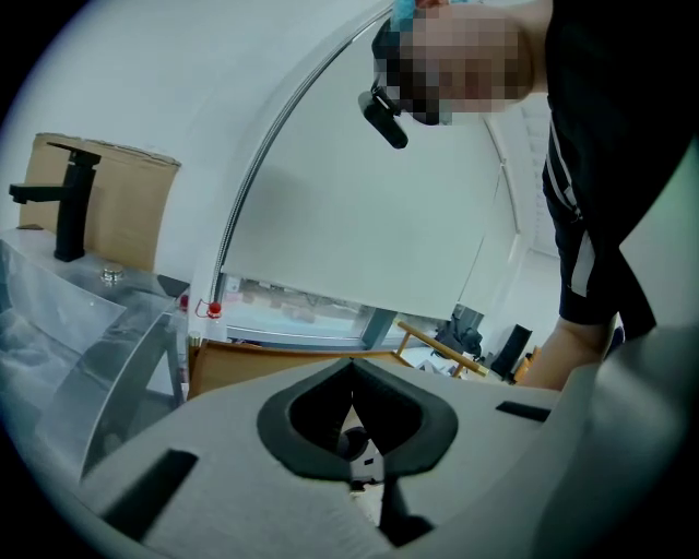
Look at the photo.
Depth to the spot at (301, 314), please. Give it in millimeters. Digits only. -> 1031
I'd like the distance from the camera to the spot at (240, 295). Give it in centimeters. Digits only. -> 84.2
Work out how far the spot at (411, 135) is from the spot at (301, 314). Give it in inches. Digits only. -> 46.8
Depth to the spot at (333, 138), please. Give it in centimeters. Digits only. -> 49.1
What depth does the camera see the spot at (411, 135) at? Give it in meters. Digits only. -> 0.631
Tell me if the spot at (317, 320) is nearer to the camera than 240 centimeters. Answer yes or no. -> Yes
